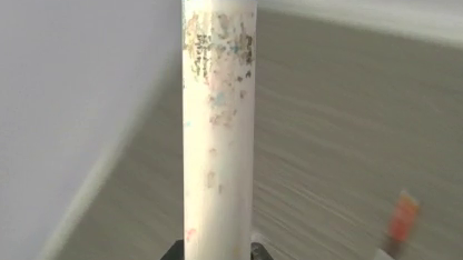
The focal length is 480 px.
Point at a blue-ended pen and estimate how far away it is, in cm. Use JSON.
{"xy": [218, 145], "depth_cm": 9.7}
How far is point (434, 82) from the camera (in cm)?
46.9
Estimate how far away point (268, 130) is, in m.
0.570
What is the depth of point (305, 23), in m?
0.595
